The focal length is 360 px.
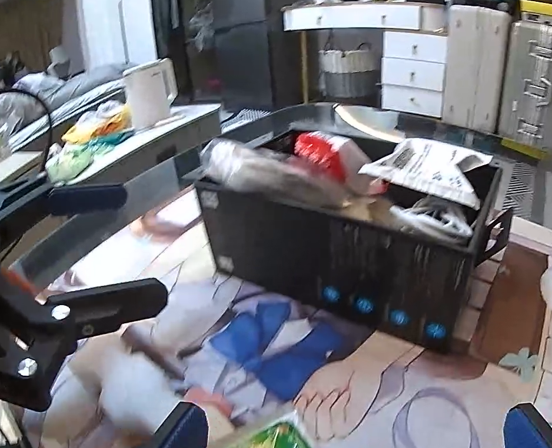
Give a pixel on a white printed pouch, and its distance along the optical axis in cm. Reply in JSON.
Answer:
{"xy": [428, 165], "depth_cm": 21.9}

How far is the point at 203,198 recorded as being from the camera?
0.237m

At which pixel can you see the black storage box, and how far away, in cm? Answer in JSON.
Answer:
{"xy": [339, 259], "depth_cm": 19.1}

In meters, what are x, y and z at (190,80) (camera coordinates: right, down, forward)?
(-0.759, -1.235, 2.851)

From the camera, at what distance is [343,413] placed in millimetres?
161

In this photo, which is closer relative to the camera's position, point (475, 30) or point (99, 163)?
point (99, 163)

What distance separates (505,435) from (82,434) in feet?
0.719

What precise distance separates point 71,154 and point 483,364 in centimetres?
106.7

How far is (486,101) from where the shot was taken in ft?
5.088

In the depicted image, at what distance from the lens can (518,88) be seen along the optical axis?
1397mm

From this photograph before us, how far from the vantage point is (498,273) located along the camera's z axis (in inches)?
9.08

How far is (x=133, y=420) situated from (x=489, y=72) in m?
1.918

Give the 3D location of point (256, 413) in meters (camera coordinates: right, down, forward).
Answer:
(-0.013, 0.096, 0.168)

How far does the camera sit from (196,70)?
275.2 cm

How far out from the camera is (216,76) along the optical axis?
265.8cm

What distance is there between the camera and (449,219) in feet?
0.547

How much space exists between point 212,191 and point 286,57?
2.313 metres

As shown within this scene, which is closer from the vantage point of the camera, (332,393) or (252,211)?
(332,393)

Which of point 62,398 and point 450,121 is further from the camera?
point 450,121

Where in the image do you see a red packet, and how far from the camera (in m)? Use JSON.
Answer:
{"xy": [322, 150], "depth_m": 0.237}
